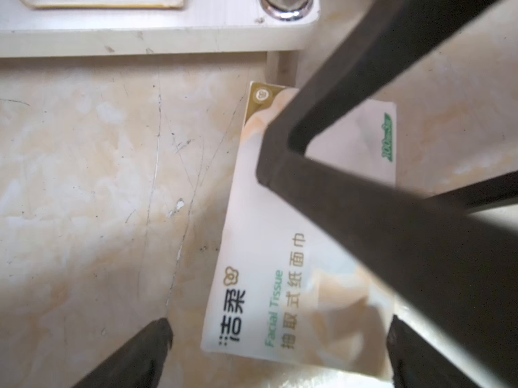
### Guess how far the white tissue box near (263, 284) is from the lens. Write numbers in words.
Ten centimetres

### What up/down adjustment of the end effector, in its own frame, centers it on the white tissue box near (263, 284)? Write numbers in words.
One centimetre up

